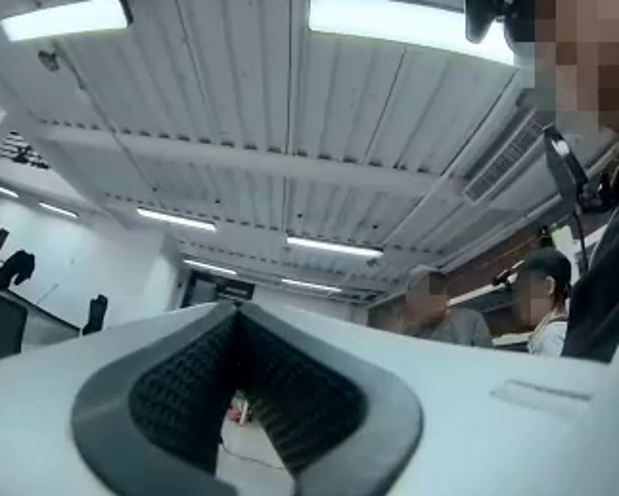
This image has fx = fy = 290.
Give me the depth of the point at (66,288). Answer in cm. 464.1 cm
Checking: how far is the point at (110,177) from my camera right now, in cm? 366.9 cm
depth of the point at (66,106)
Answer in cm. 215.0 cm
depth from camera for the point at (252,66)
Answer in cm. 168.4 cm
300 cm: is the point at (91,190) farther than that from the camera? Yes
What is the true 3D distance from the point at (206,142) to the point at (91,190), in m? 3.025 m
